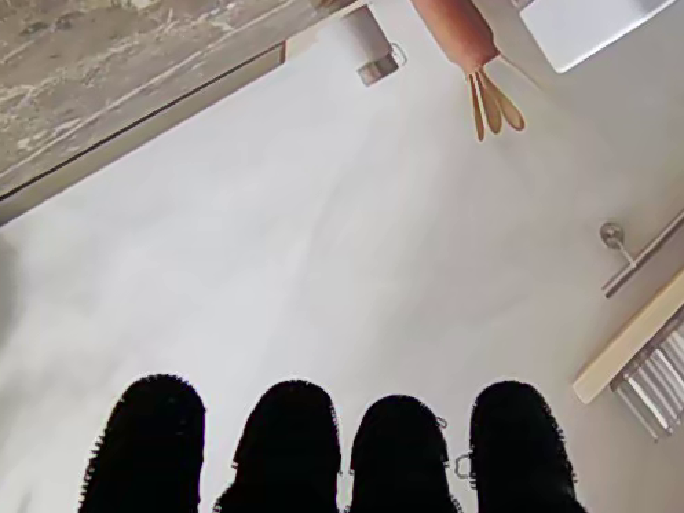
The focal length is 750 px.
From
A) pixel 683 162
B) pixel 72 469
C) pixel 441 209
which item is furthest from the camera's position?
pixel 683 162

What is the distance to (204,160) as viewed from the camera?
0.677m

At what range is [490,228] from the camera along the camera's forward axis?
773 millimetres

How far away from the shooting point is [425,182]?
75.6 cm

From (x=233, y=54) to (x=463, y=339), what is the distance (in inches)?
13.64

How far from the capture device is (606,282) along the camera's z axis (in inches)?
31.98

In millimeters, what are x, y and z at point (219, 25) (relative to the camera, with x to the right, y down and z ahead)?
(-71, -138, 474)

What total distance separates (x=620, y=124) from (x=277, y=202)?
43.5 centimetres

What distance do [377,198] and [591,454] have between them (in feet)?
1.127

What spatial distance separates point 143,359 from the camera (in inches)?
24.62

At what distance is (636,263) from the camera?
83.3 centimetres

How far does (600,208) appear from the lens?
831 mm

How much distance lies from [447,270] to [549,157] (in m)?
0.190

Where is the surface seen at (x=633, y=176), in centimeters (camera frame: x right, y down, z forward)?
(34.2, -9.3, 85.9)

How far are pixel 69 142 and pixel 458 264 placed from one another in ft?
1.274

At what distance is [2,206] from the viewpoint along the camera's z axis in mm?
567

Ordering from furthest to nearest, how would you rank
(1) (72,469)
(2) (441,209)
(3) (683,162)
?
(3) (683,162) > (2) (441,209) > (1) (72,469)

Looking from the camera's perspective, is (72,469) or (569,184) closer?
(72,469)

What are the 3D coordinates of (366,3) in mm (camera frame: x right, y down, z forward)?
(28, -249, 767)

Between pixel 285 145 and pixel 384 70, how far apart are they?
13.7 centimetres

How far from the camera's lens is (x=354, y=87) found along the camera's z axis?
29.43 inches

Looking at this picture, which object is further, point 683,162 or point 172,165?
point 683,162
